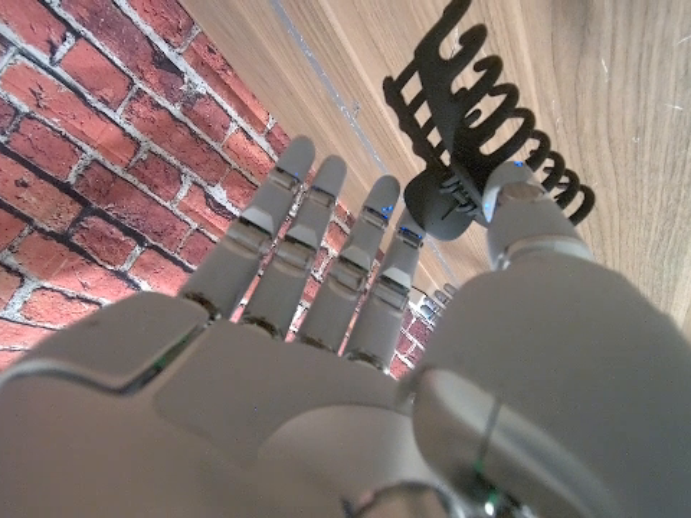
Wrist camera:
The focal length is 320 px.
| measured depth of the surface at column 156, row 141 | 56.5 centimeters. |
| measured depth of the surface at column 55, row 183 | 50.9 centimeters. |
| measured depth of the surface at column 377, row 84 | 35.3 centimeters. |
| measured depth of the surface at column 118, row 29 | 49.8 centimeters. |
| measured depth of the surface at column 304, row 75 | 43.5 centimeters. |
